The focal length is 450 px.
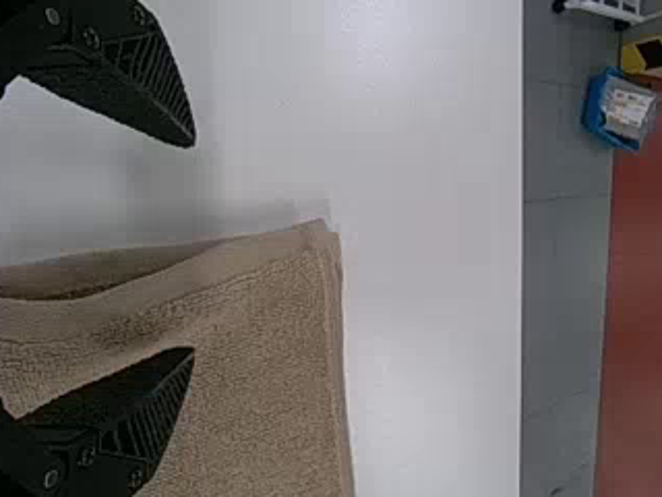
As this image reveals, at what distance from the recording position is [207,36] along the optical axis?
8.32 inches

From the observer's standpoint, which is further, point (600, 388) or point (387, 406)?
point (600, 388)

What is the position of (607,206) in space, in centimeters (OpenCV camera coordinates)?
(114.5, -17.6, 176.2)

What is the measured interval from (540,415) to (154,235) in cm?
188.1

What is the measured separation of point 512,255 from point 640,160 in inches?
78.44

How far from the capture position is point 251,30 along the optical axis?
0.719 ft

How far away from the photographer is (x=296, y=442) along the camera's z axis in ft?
0.88

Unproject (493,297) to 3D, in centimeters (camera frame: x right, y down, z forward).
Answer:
(11.8, 3.5, 31.7)

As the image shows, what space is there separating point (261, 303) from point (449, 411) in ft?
0.55

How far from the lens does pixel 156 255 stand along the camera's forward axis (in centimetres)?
21.2

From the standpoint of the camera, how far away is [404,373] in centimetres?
29.3

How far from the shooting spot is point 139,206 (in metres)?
0.21

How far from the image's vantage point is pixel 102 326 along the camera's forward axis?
0.21 metres

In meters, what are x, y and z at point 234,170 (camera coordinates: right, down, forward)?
(-0.047, -0.038, 0.226)

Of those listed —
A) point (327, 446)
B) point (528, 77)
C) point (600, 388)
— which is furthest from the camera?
point (600, 388)

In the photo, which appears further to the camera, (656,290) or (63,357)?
(656,290)

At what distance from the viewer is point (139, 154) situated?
0.672 feet

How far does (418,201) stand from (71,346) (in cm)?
19.9

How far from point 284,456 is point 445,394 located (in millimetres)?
119

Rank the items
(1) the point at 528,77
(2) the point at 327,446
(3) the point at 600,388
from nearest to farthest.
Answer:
(2) the point at 327,446 → (1) the point at 528,77 → (3) the point at 600,388

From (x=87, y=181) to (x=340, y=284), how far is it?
0.443 feet

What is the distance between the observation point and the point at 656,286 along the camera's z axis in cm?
206.2

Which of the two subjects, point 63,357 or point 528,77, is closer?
point 63,357
